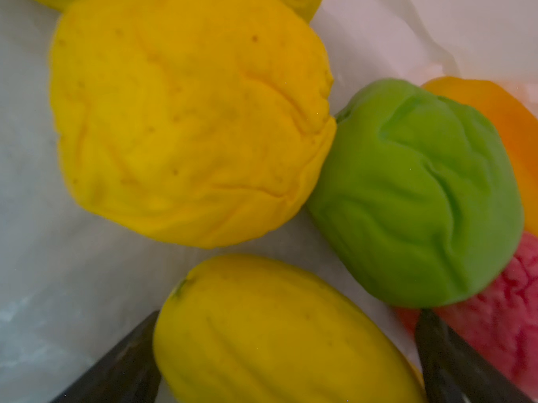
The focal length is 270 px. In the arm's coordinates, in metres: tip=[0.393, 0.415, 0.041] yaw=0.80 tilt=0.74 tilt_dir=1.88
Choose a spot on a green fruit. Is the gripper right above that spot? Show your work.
Green fruit: pixel (421, 196)
Spot straight below the gripper: (286, 324)
Gap right in the image ≈ 0.022 m
Gap up in the image ≈ 0.039 m
Image right, in the arm's axes = (cos(yaw), sin(yaw)) = (cos(0.80), sin(0.80)) = (0.697, 0.717)
Image up, in the arm's axes = (-sin(yaw), cos(yaw)) = (-0.717, 0.697)
Move = gap right * image right + gap up * image up = 0.022 * (0.697, 0.717) + 0.039 * (-0.717, 0.697) = (-0.013, 0.043) m
Target = tip + move = (0.393, 0.415) + (-0.013, 0.043) = (0.380, 0.458) m
Distance to move = sqrt((-0.013)^2 + 0.043^2) = 0.045 m
Lined up (within 0.02 m)? 0.045 >= 0.02, so no
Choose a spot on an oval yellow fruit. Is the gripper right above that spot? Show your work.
Oval yellow fruit: pixel (278, 356)
Spot straight below the gripper: (286, 324)
Gap right in the image ≈ -0.013 m
Gap up in the image ≈ 0.002 m
Image right, in the arm's axes = (cos(yaw), sin(yaw)) = (cos(0.80), sin(0.80)) = (0.697, 0.717)
Image up, in the arm's axes = (-sin(yaw), cos(yaw)) = (-0.717, 0.697)
Move = gap right * image right + gap up * image up = -0.013 * (0.697, 0.717) + 0.002 * (-0.717, 0.697) = (-0.010, -0.008) m
Target = tip + move = (0.393, 0.415) + (-0.010, -0.008) = (0.383, 0.407) m
Distance to move = sqrt((-0.010)^2 + (-0.008)^2) = 0.013 m
Lined up (within 0.02 m)? 0.013 < 0.02, so yes
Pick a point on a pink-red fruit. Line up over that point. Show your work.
Pink-red fruit: pixel (523, 323)
Spot straight below the gripper: (286, 324)
Gap right in the image ≈ 0.073 m
Gap up in the image ≈ 0.001 m
Image right, in the arm's axes = (cos(yaw), sin(yaw)) = (cos(0.80), sin(0.80)) = (0.697, 0.717)
Image up, in the arm's axes = (-sin(yaw), cos(yaw)) = (-0.717, 0.697)
Move = gap right * image right + gap up * image up = 0.073 * (0.697, 0.717) + 0.001 * (-0.717, 0.697) = (0.050, 0.053) m
Target = tip + move = (0.393, 0.415) + (0.050, 0.053) = (0.443, 0.468) m
Distance to move = sqrt(0.050^2 + 0.053^2) = 0.073 m
Already lined up (within 0.02 m)? 0.073 >= 0.02, so no
